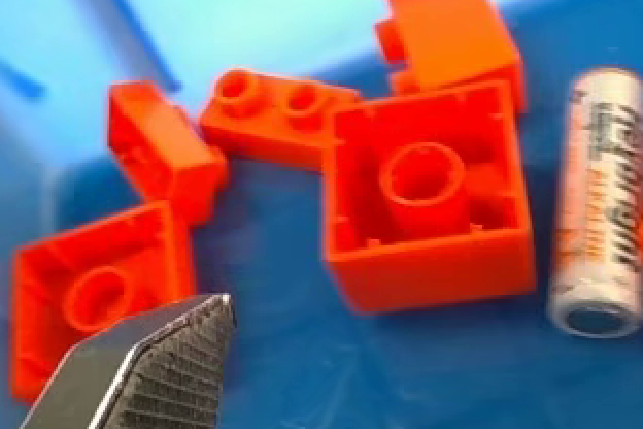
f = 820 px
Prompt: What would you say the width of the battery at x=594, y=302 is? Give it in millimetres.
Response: 14

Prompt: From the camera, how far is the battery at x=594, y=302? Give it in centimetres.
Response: 13.5

